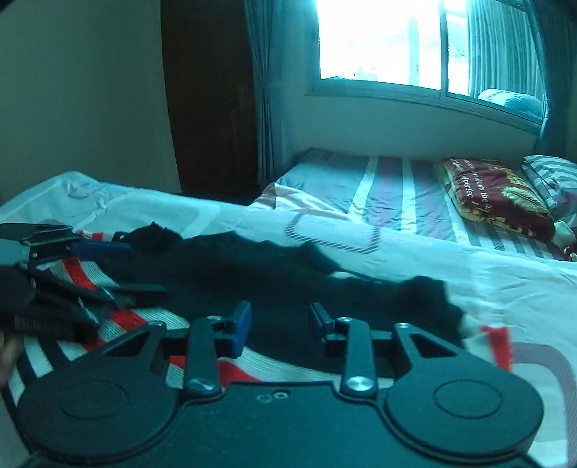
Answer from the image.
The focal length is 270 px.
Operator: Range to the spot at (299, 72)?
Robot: about 139.5 cm
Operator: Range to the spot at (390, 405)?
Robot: about 5.0 cm
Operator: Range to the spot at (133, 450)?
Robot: about 3.5 cm
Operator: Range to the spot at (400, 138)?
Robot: about 141.7 cm
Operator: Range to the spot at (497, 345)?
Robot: about 15.1 cm
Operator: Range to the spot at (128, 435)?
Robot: about 3.8 cm
